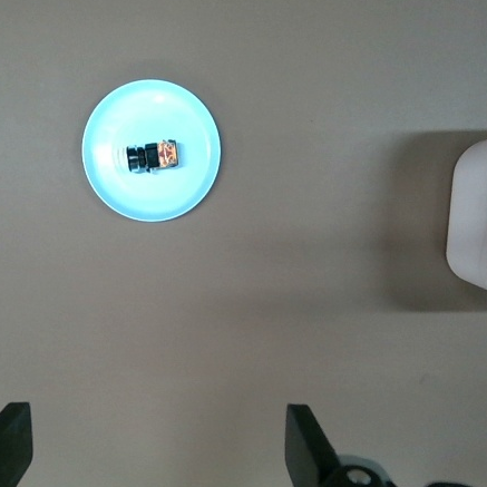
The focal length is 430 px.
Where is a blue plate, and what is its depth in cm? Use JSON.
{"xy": [144, 111], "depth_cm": 58.3}
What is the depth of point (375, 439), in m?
0.675
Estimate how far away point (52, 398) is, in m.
0.663
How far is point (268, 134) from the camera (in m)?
0.595
